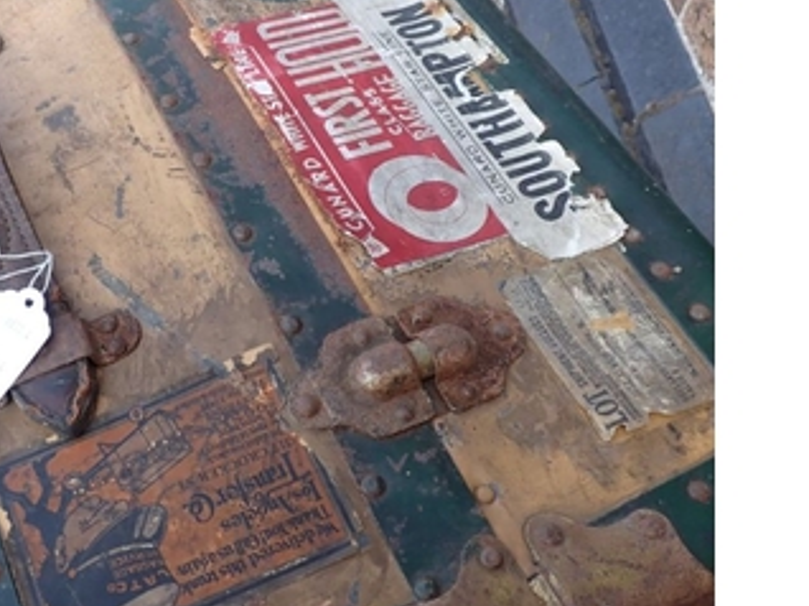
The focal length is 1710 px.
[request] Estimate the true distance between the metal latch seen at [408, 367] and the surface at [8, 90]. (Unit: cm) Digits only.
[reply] 28.0
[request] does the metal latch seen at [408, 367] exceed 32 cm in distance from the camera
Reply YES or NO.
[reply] YES
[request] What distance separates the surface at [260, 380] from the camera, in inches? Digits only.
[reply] 31.3
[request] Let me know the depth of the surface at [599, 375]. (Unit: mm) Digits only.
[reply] 793
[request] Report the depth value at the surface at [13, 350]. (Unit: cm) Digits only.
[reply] 79.4
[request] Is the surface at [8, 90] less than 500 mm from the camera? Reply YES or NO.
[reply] NO
